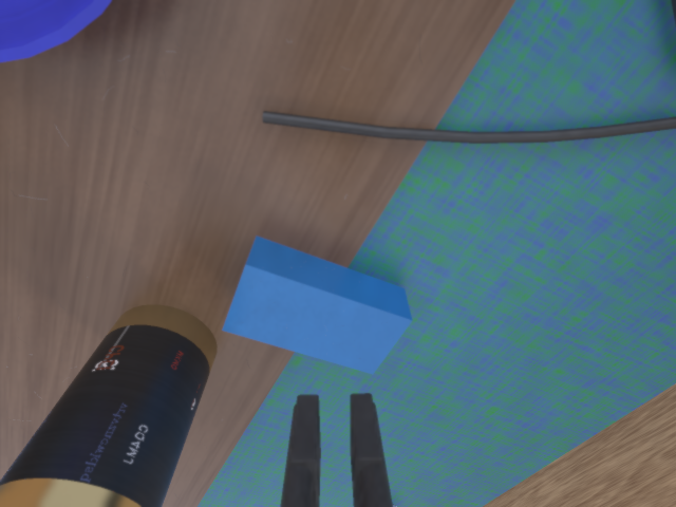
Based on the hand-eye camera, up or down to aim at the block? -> Up
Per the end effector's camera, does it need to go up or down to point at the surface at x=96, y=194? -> Up
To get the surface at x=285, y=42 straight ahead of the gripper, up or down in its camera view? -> Up
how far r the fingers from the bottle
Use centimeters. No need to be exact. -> Approx. 8 cm
